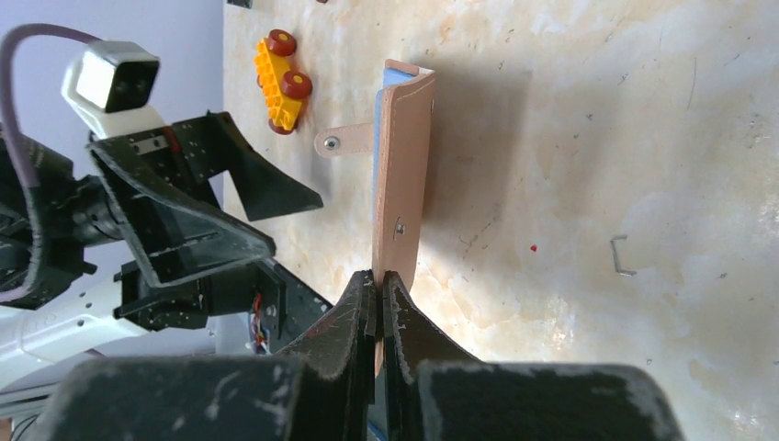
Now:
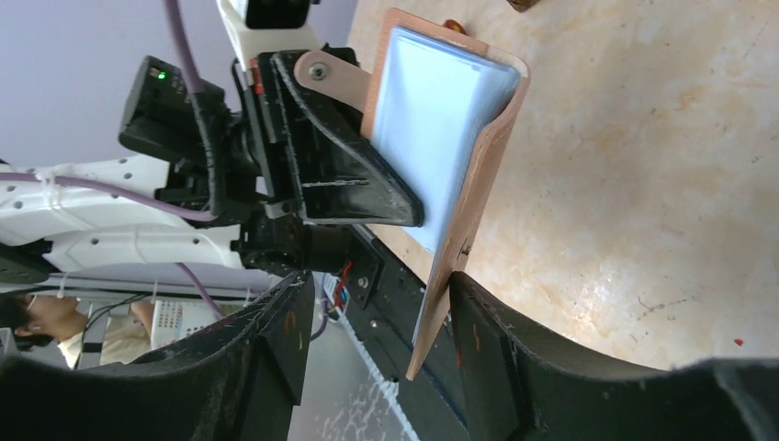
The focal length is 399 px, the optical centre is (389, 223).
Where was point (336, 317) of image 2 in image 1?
[264, 352]
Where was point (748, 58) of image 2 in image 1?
out of view
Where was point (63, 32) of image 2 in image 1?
out of view
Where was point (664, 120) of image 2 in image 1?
[436, 57]
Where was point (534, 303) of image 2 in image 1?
hidden
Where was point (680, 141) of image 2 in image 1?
[450, 71]
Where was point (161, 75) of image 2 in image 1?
moved
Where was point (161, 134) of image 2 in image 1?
moved
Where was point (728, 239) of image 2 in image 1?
[503, 149]
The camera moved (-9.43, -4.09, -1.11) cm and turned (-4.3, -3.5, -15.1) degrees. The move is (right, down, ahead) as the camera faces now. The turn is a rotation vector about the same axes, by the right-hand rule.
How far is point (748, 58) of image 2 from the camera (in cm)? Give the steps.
Same point in image 1: out of view, so can't triangulate
Estimated depth ≈ 20.1 cm
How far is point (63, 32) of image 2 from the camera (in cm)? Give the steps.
Same point in image 1: out of view, so can't triangulate
Estimated depth ≈ 57.2 cm
